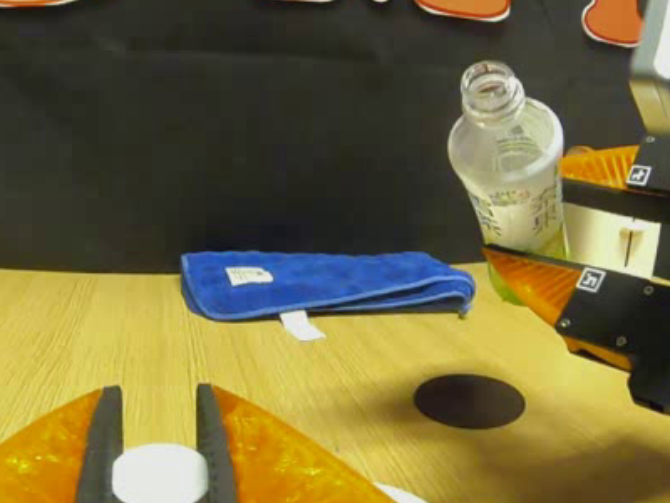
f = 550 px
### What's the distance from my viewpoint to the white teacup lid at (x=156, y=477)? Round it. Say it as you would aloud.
Eleven centimetres.

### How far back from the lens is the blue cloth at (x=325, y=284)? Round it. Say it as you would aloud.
Sixty-six centimetres.

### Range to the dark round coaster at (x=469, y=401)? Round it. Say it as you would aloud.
Forty-five centimetres.

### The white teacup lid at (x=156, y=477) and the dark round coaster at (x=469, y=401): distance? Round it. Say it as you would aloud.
Thirty-nine centimetres.

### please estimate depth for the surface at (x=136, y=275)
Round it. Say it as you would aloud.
Seventy centimetres.

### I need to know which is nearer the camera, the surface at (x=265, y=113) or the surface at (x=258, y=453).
The surface at (x=258, y=453).

